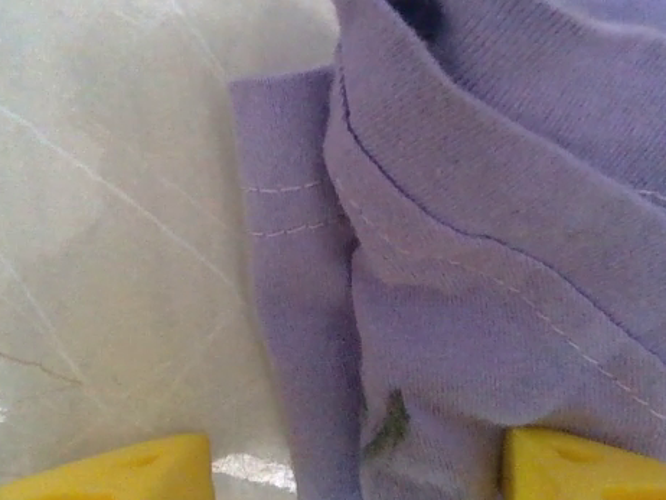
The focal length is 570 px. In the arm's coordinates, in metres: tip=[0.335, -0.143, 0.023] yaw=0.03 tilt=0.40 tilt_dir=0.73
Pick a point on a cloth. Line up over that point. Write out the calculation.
Cloth: pixel (534, 209)
Going straight down, the gripper lands at: (355, 455)
Error right in the image ≈ 0.019 m
Error up in the image ≈ 0.042 m
Image right, in the arm's axes = (cos(yaw), sin(yaw)) = (cos(0.03), sin(0.03)) = (1.000, 0.030)
Image up, in the arm's axes = (-sin(yaw), cos(yaw)) = (-0.030, 1.000)
Move = error right × image right + error up × image up = 0.019 × (1.000, 0.030) + 0.042 × (-0.030, 1.000) = (0.018, 0.043) m
New position = tip + move = (0.335, -0.143) + (0.018, 0.043) = (0.353, -0.100) m
Distance to move = √(0.018² + 0.043²) = 0.047 m
Lined up to begin with (within 0.02 m)? 0.047 ≥ 0.02, so no
